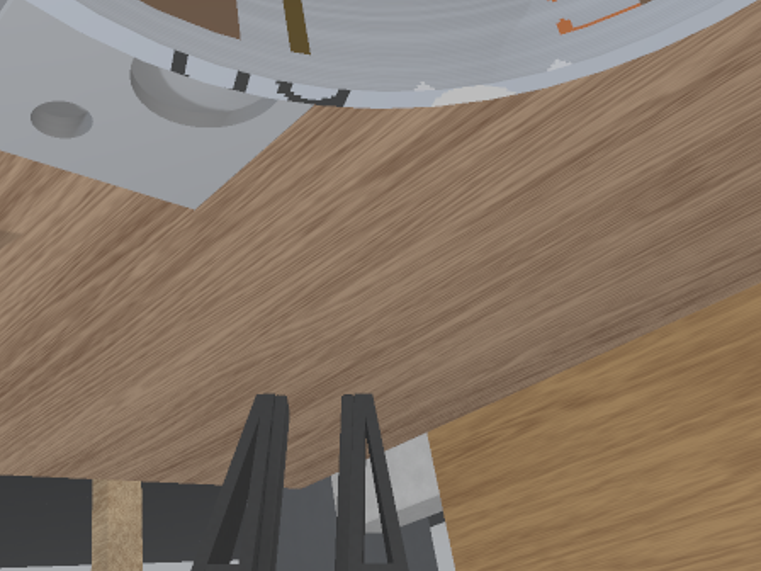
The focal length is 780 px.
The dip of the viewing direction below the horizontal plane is 26 deg.
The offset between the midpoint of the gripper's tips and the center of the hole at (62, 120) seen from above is 0.04 metres.
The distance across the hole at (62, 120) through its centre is 0.01 metres.
